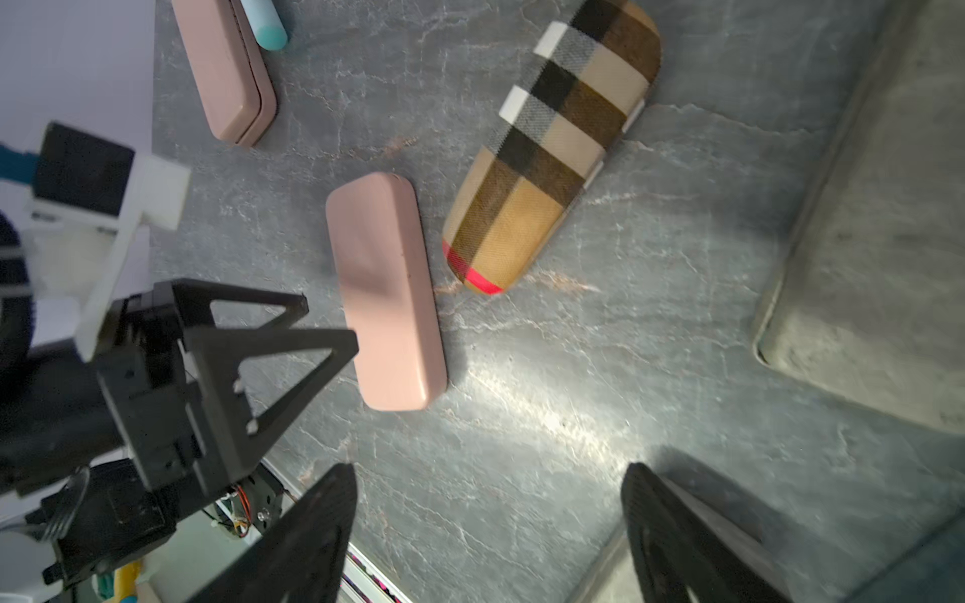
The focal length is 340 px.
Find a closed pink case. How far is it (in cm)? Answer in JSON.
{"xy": [386, 292], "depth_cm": 24.1}
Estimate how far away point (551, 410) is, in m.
0.227
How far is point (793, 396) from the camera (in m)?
0.170
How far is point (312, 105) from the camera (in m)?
0.296
